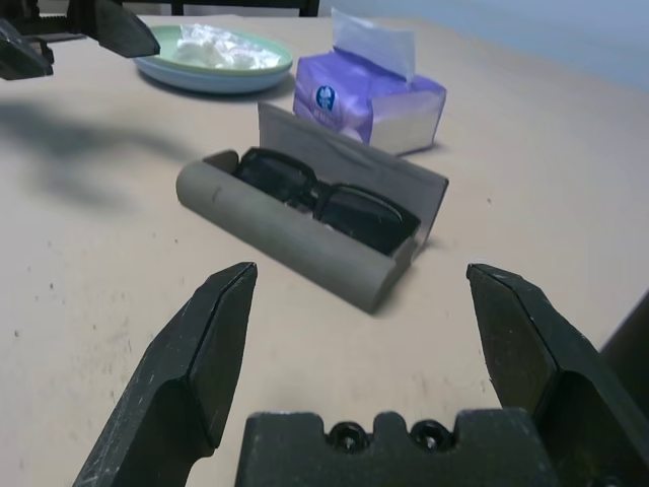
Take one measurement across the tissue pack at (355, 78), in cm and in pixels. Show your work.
True size ≈ 14.5 cm
Opposite edges: (299, 61), (443, 106)
Size in the image = sqrt((443 - 299)^2 + (106 - 61)^2) = 151 px
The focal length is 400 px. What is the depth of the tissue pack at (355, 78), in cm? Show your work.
Depth = focal length * true size / size in the image = 400 * 14.5 / 151 = 38.4 cm
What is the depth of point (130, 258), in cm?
21.8
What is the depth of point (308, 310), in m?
0.212
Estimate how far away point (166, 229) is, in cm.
24.2
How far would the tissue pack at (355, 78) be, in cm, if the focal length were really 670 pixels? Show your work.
Depth = focal length * true size / size in the image = 670 * 14.5 / 151 = 64.3 cm
